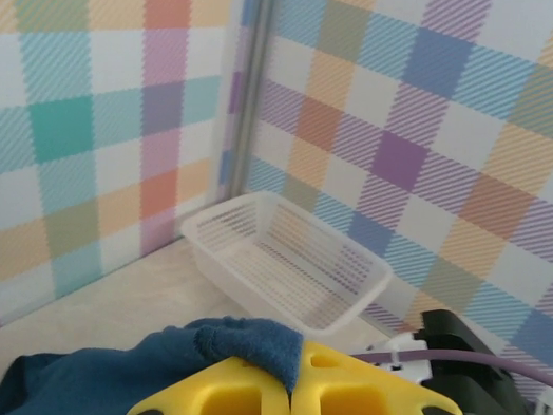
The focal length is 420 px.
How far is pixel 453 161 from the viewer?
673mm

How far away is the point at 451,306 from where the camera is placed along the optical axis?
2.501 ft

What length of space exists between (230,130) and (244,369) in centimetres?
84.8

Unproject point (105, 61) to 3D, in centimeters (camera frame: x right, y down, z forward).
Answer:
(-24.1, -20.5, 58.6)

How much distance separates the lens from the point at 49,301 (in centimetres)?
70.7

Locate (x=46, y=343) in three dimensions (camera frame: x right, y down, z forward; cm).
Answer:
(-34.8, 20.7, 63.3)

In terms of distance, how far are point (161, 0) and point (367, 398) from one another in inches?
26.20

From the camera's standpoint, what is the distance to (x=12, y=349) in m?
0.617

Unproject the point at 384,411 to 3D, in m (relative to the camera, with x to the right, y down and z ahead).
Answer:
(0.017, 0.033, 0.066)

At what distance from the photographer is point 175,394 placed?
0.223 feet

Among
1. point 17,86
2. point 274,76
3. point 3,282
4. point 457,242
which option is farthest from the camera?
point 274,76

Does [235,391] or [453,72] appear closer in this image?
[235,391]

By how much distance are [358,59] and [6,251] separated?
631mm

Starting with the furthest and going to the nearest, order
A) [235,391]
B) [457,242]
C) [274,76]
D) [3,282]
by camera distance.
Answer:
1. [274,76]
2. [457,242]
3. [3,282]
4. [235,391]

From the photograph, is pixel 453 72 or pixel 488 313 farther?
pixel 488 313

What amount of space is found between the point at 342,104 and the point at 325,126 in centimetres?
5.8

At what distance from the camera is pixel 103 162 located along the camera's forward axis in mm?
667

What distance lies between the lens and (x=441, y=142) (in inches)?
26.57

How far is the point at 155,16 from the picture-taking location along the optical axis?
617 mm

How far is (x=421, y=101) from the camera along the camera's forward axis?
0.673 meters

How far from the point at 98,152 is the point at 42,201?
0.354ft

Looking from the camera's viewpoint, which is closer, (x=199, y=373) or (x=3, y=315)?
(x=199, y=373)

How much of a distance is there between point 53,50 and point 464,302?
759 mm
